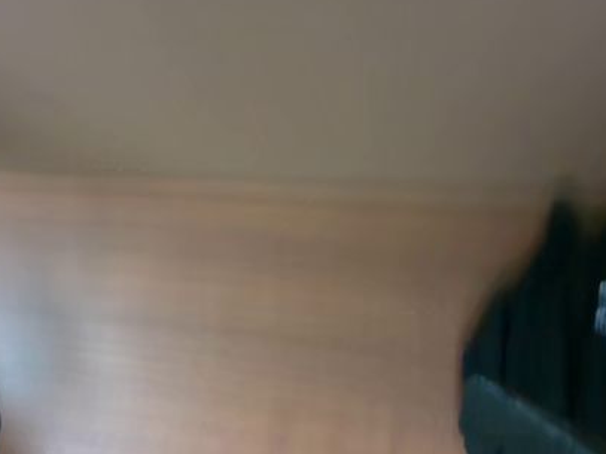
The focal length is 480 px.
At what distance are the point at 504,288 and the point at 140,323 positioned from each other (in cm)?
41.8

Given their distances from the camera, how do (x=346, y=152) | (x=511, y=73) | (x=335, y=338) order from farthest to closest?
(x=346, y=152), (x=335, y=338), (x=511, y=73)

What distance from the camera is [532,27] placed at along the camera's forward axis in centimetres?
44.3

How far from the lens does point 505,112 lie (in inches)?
20.50

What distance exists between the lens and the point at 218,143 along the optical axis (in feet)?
1.95

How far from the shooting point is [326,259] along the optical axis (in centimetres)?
60.8

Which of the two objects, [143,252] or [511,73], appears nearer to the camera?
[511,73]

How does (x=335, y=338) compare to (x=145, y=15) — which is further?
(x=335, y=338)

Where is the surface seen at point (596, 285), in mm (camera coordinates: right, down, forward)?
(313, 63, 564)

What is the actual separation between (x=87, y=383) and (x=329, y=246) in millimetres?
329

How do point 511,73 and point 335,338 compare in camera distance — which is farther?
point 335,338

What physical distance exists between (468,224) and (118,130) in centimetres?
45.9

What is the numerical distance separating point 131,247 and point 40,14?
0.30 m

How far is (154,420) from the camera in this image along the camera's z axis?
487mm

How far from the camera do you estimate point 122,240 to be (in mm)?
628

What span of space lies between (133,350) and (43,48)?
352mm

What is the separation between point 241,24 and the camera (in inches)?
18.02

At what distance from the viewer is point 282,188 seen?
653 millimetres

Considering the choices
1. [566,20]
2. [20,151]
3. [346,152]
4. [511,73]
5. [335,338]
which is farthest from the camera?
[20,151]

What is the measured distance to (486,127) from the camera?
0.54 meters

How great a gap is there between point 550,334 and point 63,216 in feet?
2.02

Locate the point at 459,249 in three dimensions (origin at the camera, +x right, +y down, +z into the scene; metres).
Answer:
(0.187, 0.027, 0.617)

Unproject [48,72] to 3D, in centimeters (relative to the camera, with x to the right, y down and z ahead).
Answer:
(-29.3, -17.9, 52.0)
